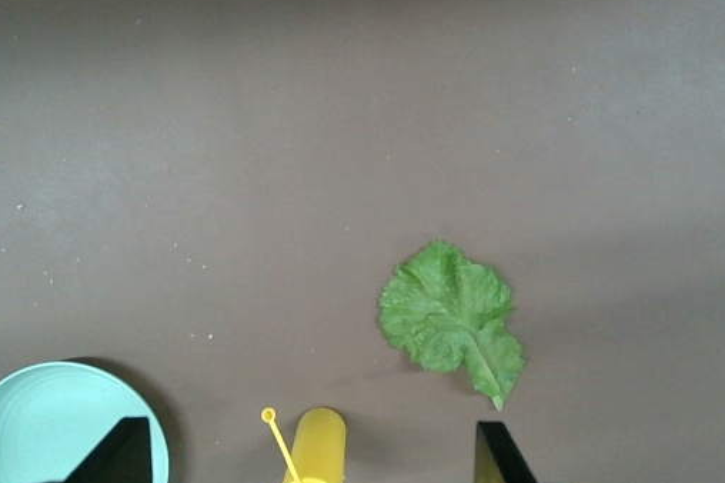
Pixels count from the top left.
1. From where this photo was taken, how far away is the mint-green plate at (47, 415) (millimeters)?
It's about 539 millimeters away.
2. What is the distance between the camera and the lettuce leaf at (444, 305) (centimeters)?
Its depth is about 52.1 centimeters.
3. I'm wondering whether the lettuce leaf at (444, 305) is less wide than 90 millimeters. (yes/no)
no
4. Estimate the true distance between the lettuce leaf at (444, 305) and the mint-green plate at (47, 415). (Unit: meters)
0.403 meters
